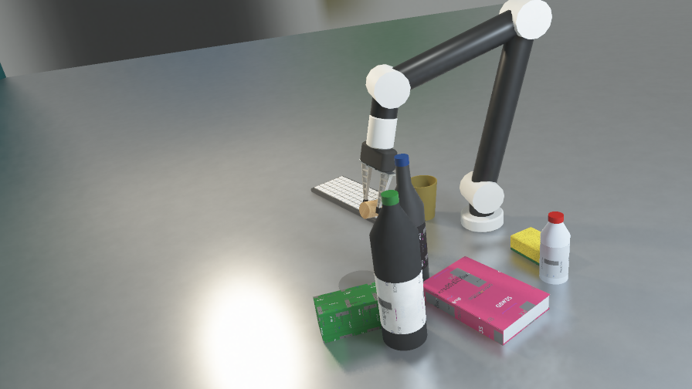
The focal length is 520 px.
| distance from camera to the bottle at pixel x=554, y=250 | 107.8 cm |
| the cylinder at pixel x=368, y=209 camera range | 128.8 cm |
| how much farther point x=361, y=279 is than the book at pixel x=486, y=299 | 17.4 cm |
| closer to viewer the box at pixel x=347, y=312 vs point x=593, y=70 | the box at pixel x=347, y=312 |
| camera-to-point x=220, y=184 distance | 188.2 cm |
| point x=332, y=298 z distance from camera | 105.4 cm |
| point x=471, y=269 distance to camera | 114.2 cm |
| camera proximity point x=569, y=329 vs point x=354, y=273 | point x=569, y=329 |
